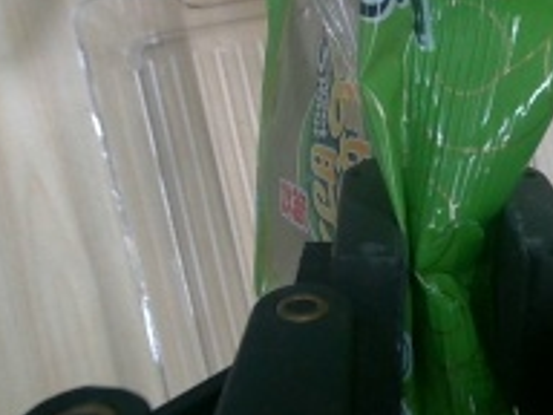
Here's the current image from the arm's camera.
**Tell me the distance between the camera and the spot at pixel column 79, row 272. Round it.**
Approximately 12 in.

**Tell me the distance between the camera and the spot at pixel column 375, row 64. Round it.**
Approximately 3 in.

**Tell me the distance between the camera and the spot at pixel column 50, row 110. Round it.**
Approximately 12 in.

